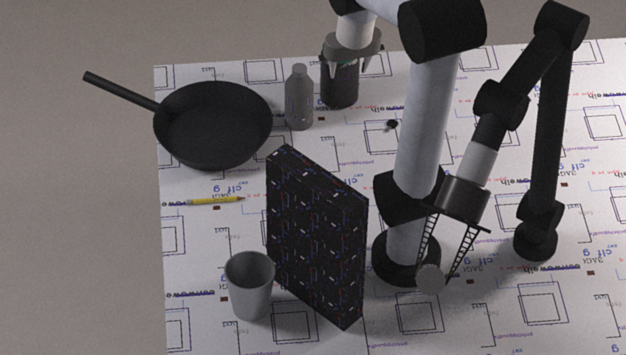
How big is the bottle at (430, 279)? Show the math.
True size ≈ 4.9 cm
Endpoints: (423, 265), (437, 294)
Apparent size = sqrt((437 - 423)^2 + (294 - 265)^2) = 32 px
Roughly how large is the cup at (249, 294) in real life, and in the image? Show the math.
True size ≈ 12.6 cm
Endpoints: (249, 251), (249, 321)
Apparent size = 321 - 251 = 70 px
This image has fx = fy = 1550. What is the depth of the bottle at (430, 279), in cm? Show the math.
Depth = focal length * true size / apparent size = 1550 * 4.9 / 32 = 237.3 cm
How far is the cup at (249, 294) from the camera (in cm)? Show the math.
Depth = focal length * true size / apparent size = 1550 * 12.6 / 70 = 279.0 cm
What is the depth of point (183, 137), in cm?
310.7
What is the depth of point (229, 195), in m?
3.003
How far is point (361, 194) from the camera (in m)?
2.582
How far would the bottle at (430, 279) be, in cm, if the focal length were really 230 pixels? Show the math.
Depth = focal length * true size / apparent size = 230 * 4.9 / 32 = 35.2 cm
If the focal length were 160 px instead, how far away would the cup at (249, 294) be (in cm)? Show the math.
Depth = focal length * true size / apparent size = 160 * 12.6 / 70 = 28.8 cm
